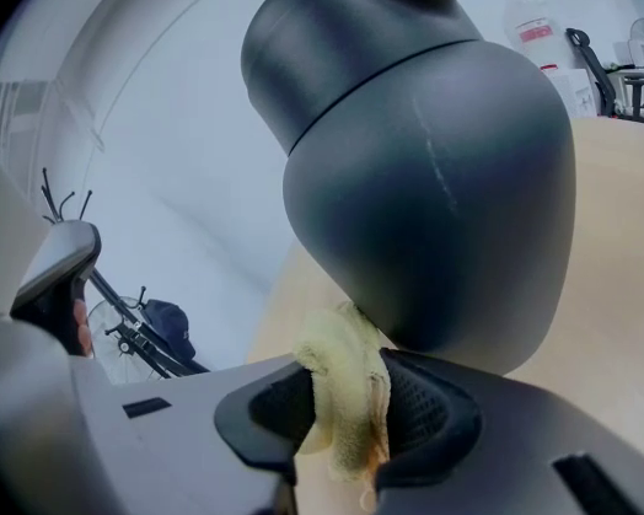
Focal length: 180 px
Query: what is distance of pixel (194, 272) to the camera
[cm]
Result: About 116.2 cm.
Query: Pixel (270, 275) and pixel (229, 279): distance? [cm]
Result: Looks like 29.3 cm.
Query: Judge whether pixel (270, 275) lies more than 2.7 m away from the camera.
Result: no
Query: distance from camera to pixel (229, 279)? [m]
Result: Close to 1.181 m.
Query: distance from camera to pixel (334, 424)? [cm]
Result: The depth is 8.0 cm.
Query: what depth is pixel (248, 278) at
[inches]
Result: Its depth is about 46.0 in.
